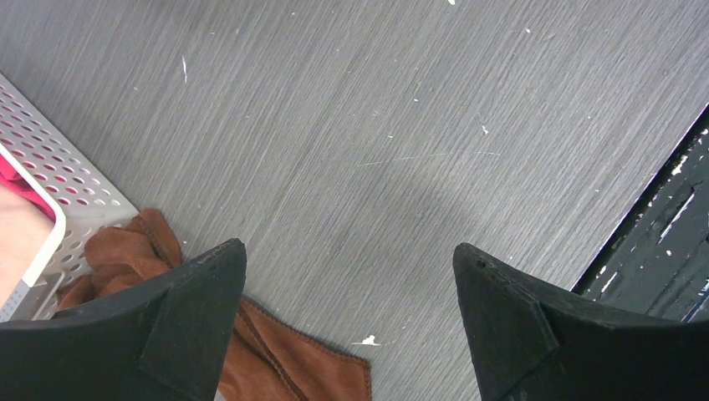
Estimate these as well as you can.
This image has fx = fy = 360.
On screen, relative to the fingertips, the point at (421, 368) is lower.
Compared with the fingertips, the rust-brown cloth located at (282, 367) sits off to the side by 57 mm left.
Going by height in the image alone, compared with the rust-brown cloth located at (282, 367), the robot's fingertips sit higher.
